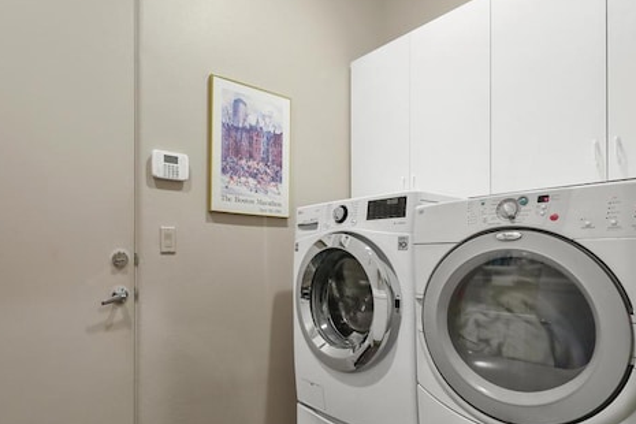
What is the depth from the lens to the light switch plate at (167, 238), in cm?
161.3
